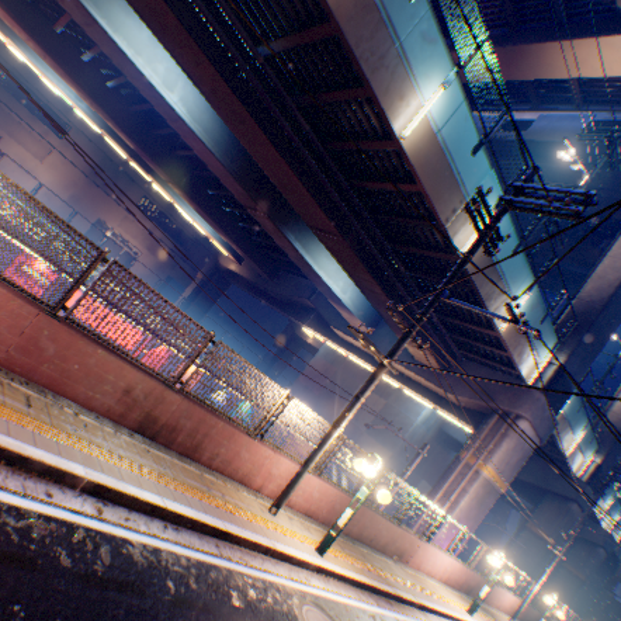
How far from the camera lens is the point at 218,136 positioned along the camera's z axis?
60.0 feet

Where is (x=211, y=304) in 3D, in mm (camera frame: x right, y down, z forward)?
(-10452, -692, 45551)

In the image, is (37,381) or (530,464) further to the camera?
(530,464)

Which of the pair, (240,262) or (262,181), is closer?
(262,181)

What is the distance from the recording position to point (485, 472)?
2179cm

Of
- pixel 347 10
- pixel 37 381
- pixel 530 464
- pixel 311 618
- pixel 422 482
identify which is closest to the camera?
pixel 37 381

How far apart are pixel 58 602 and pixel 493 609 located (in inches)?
1008

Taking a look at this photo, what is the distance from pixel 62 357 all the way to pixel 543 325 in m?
20.5

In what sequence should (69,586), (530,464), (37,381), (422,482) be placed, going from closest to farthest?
1. (69,586)
2. (37,381)
3. (530,464)
4. (422,482)

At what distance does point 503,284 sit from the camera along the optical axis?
59.9ft

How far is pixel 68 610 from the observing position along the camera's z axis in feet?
11.9

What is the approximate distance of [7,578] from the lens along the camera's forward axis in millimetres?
3437

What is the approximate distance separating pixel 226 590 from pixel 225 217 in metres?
28.6

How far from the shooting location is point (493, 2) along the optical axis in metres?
24.9

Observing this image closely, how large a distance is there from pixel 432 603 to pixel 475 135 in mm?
13968

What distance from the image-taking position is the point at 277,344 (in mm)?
53682

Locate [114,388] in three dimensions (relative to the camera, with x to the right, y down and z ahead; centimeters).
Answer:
(-331, 130, 721)

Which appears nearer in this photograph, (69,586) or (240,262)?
(69,586)

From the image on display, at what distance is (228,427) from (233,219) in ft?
83.5

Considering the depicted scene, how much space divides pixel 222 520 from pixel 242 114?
441 inches

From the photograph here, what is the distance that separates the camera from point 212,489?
27.2ft

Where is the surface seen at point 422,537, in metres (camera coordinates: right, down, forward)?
(3.72, 7.81, 16.18)

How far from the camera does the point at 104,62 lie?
74.9 feet
